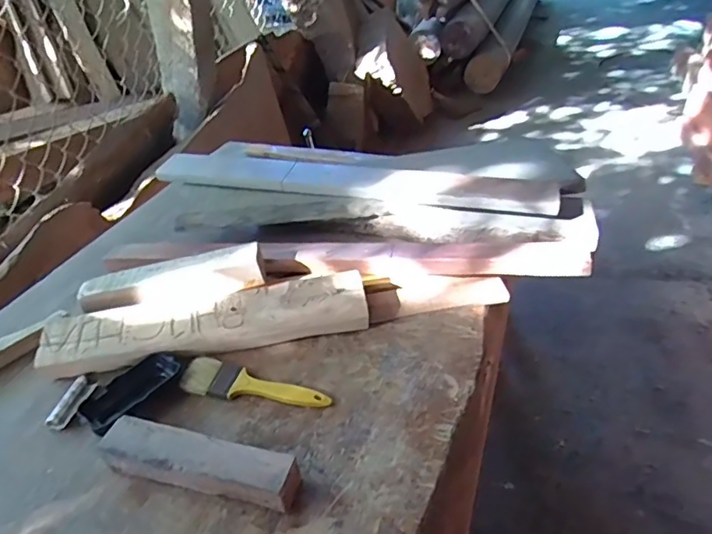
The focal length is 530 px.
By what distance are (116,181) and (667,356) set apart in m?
1.524

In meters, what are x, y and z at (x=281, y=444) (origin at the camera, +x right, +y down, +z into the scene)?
(-0.077, 0.184, 0.552)

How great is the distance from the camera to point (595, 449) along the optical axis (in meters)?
1.269

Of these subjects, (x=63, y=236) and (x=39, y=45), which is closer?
(x=63, y=236)

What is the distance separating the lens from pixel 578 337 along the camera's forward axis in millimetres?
1533

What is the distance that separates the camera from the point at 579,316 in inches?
62.95

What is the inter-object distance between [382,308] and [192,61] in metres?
1.065

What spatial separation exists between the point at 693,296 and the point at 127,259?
5.211 feet

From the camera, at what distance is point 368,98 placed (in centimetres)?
245.3

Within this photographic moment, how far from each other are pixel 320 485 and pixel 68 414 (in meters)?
0.301

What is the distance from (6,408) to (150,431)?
0.681 feet

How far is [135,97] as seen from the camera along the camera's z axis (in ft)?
5.119

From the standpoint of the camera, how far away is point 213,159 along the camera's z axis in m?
0.949

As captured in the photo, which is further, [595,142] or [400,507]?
[595,142]

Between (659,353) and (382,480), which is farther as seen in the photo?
(659,353)

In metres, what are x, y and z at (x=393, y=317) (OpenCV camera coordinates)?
(0.050, 0.067, 0.700)

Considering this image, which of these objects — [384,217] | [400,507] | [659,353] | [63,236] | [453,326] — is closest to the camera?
[400,507]

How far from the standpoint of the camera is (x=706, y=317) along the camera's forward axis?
154.5 cm

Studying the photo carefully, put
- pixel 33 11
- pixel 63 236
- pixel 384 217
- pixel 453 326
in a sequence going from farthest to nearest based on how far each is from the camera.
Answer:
pixel 33 11
pixel 63 236
pixel 384 217
pixel 453 326

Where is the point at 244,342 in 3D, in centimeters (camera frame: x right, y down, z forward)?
(-13.8, 9.3, 65.7)

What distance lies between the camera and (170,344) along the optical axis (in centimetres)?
63.7

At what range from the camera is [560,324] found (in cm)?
157.5

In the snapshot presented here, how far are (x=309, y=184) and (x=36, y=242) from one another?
0.560 m
